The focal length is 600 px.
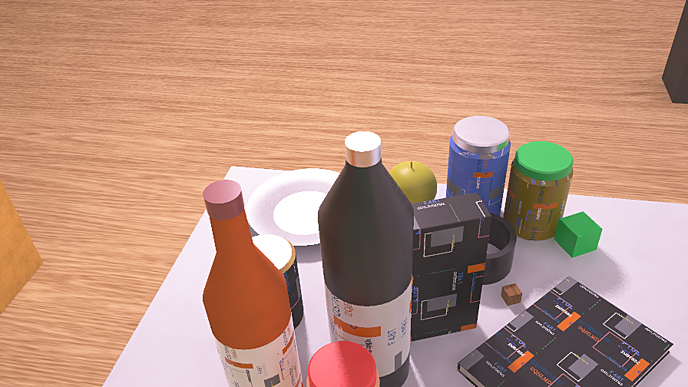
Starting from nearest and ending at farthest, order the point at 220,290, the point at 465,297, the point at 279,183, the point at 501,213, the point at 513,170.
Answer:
the point at 220,290
the point at 465,297
the point at 513,170
the point at 501,213
the point at 279,183

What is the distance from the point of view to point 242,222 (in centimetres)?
47.8

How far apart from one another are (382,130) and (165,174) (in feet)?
3.116

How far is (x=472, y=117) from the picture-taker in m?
0.819

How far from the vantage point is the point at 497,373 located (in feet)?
2.146

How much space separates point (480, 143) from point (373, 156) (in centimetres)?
32.1

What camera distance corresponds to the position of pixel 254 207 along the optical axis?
89.6cm

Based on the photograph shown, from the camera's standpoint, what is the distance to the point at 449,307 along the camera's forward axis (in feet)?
2.249

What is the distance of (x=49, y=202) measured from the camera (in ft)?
7.777

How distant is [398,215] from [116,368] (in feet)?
1.354

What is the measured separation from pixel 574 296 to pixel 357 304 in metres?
0.324

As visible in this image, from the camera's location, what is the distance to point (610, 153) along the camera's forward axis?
2.431 metres

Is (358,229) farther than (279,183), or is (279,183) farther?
(279,183)

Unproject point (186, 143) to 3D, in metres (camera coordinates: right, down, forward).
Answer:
(-0.699, -0.220, 2.649)

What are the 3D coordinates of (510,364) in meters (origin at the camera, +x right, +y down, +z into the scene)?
(0.185, 0.190, 0.662)

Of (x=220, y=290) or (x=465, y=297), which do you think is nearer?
(x=220, y=290)

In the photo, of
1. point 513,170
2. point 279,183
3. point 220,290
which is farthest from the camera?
point 279,183

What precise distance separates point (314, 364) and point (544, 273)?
1.267 feet

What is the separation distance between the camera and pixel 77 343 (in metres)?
1.816

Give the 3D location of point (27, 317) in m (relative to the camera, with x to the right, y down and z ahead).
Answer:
(-1.015, 0.397, 1.908)

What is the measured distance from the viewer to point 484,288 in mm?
771

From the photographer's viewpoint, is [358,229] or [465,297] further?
[465,297]

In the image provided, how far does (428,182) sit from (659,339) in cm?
34.8
